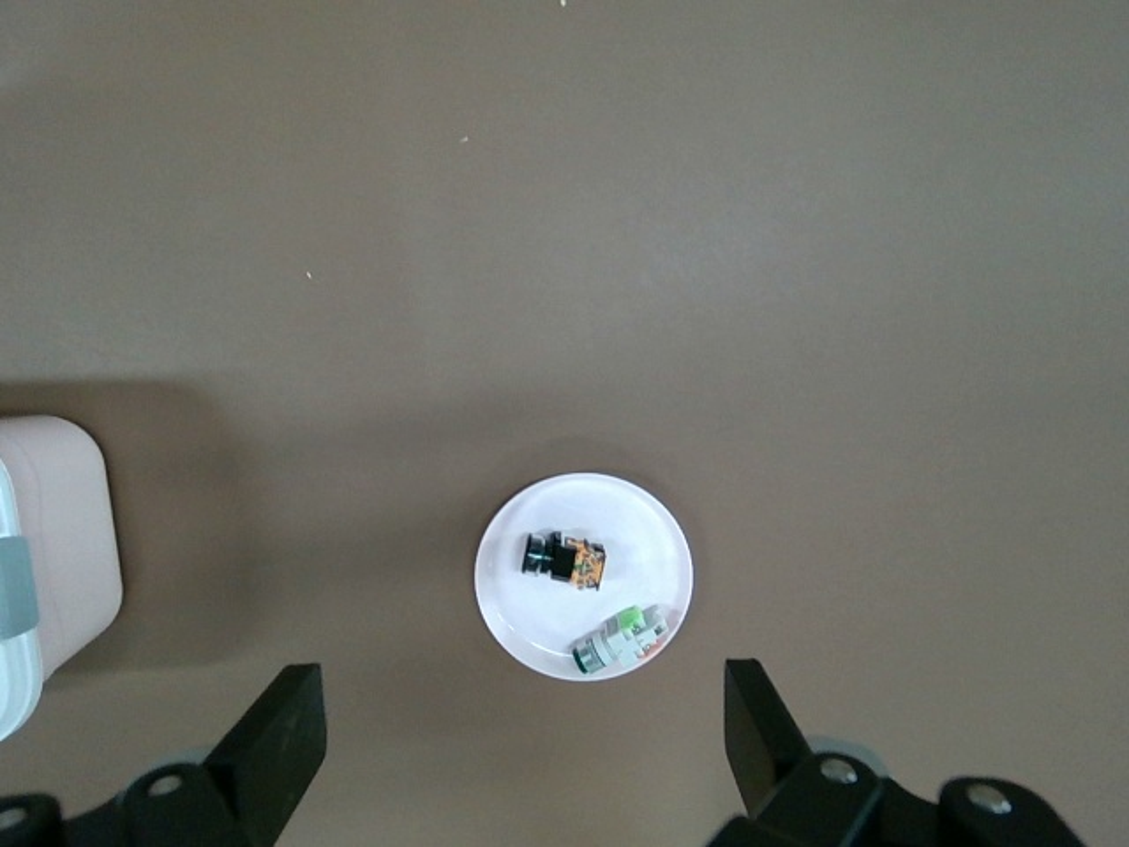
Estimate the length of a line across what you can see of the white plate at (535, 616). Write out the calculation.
Physical size ≈ 18.5 cm
Opposite edges: (475, 577), (692, 577)
Size in pixels = 692 − 475 = 217 px
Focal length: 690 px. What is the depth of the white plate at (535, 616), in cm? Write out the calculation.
Depth = focal length × physical size ÷ size in pixels = 690 × 18.5 ÷ 217 = 58.8 cm
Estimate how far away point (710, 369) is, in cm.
56.8
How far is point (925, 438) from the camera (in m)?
0.575
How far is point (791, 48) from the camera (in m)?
0.530
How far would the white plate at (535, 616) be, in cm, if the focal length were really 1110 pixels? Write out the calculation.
Depth = focal length × physical size ÷ size in pixels = 1110 × 18.5 ÷ 217 = 94.6 cm
